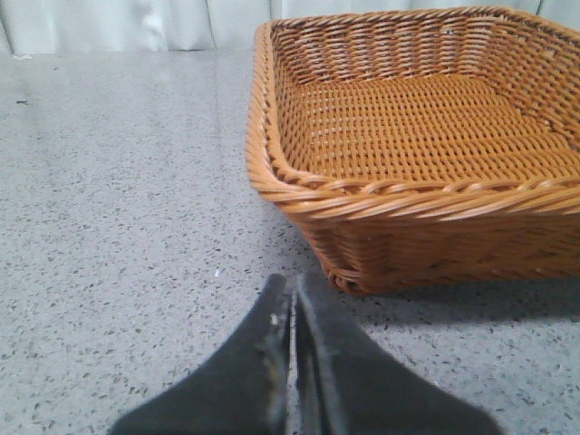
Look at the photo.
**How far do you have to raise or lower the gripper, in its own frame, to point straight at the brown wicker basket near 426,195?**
up by 2.3 cm

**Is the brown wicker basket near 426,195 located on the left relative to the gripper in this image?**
no

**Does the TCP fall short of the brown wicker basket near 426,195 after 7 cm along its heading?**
no

